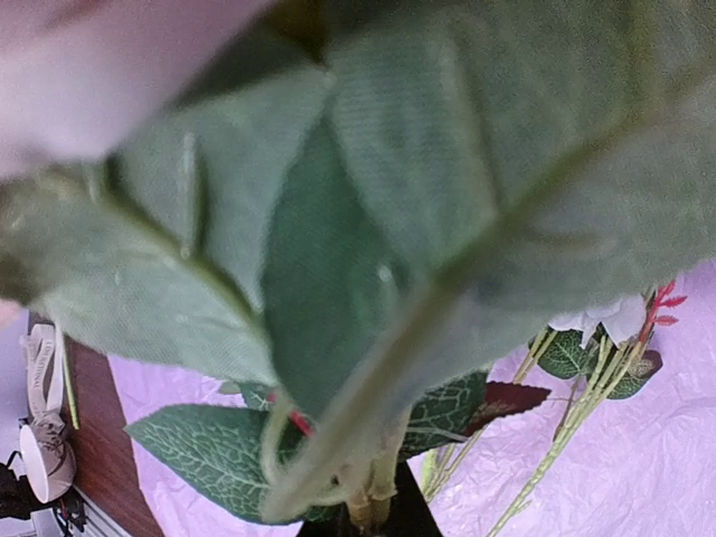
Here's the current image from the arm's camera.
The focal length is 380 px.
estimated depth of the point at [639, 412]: 17 cm
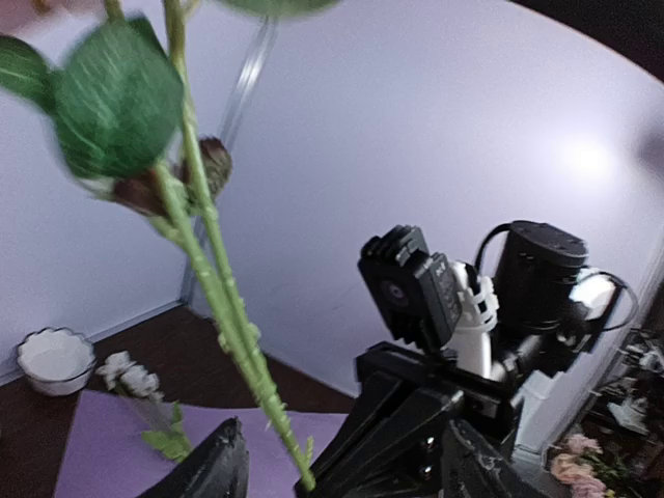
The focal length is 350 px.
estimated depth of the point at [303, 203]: 76 cm
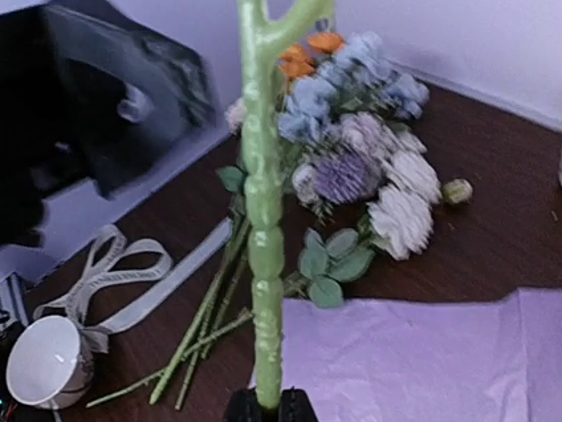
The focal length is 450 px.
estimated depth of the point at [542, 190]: 47 cm
